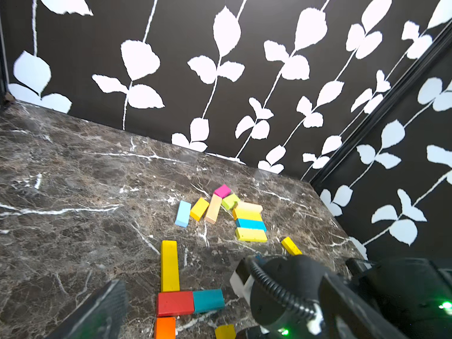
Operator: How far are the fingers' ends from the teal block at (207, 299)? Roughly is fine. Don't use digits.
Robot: thirty-one centimetres
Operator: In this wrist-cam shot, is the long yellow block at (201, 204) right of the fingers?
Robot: no
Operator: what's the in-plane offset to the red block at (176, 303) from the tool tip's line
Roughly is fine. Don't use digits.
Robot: seven centimetres to the left, twenty-four centimetres down
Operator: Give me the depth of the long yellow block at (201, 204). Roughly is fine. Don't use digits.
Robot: fifty-two centimetres
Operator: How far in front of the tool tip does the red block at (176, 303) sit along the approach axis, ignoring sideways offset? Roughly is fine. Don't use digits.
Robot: fourteen centimetres
